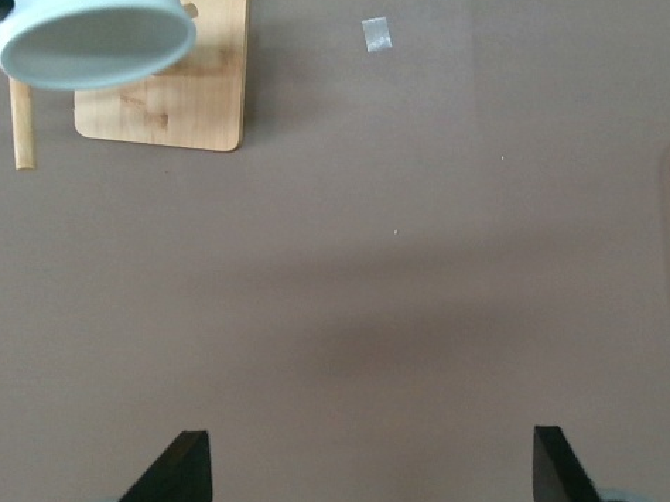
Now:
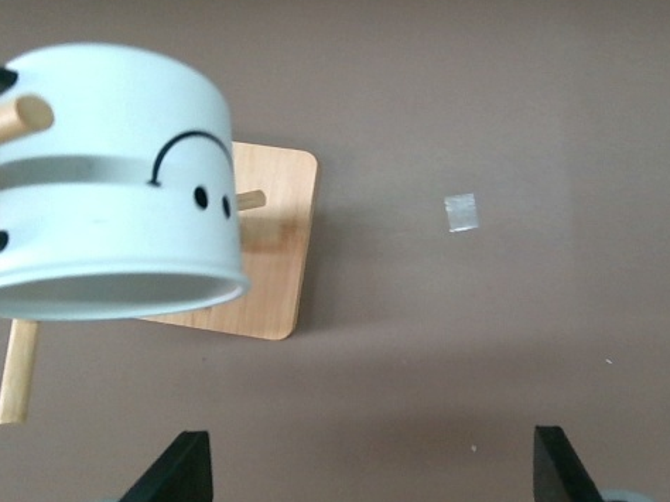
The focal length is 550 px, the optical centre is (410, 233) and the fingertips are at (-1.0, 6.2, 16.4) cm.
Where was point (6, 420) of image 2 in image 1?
[23, 166]
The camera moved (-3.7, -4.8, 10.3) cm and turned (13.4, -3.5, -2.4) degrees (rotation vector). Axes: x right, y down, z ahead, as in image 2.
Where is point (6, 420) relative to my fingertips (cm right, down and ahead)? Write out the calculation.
Same point in image 1: (23, 166)
Lens distortion: small
Without the rotation = (23, 166) rotated by (-13.4, 3.5, 2.4) degrees = (73, 280)
Shift in y = 280 - 420 = -140 px
Pixels from centre = 280 - 233 = 47 px
Depth = (focal length * move down - pixels from centre * move ahead) / shift = (550 * (-4.8) - 47 * 10.3) / (-140) = (-2640 - 484.1) / (-140) = -3124.1 / (-140) = 22.3 cm
Right of the camera ≈ -16.6 cm
Down from the camera ≈ 7.7 cm
From the fingertips = (right, down, depth) - fingertips = (-16.6, 7.7, 22.3) - (-1.0, 6.2, 16.4) = (-15.6, 1.5, 5.9) cm
Is that point where the fingertips would close? no
